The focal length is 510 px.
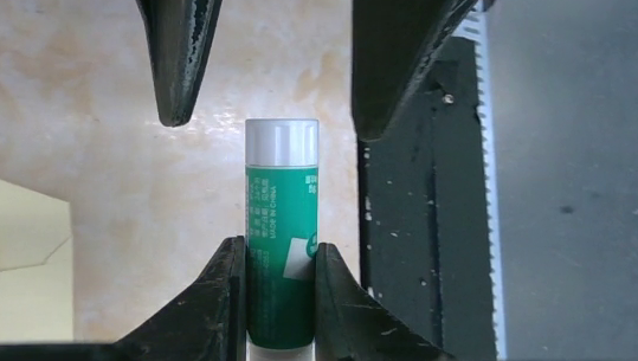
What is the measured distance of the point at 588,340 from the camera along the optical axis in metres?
0.468

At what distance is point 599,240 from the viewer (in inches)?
19.44

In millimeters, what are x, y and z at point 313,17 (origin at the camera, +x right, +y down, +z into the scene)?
(-5, -123, 389)

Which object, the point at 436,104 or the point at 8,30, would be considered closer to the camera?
the point at 8,30

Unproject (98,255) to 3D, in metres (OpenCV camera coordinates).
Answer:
(-0.131, 0.044, 0.293)

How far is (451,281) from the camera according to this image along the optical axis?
0.406m

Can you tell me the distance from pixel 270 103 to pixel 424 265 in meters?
0.171

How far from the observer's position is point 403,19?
6.24 inches

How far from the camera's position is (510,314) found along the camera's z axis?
1.408ft

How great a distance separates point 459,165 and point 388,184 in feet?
0.236

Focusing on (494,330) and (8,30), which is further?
(494,330)

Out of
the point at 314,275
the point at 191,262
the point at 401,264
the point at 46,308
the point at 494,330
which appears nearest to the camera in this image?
the point at 314,275

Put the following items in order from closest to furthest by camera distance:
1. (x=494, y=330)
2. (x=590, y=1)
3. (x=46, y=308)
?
1. (x=46, y=308)
2. (x=494, y=330)
3. (x=590, y=1)

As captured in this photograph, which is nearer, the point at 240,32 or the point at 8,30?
the point at 8,30

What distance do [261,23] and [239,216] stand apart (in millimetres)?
141

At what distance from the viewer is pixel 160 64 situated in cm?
13.1

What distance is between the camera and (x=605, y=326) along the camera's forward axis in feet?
1.576

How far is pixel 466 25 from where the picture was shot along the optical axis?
1.501 ft

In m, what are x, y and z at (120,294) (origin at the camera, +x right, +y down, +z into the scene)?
(-0.119, 0.068, 0.295)

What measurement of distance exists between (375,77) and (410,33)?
1.8 cm

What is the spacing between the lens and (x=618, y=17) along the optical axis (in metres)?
0.560

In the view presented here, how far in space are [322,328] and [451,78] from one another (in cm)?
35.5

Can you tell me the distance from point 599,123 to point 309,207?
0.479 meters
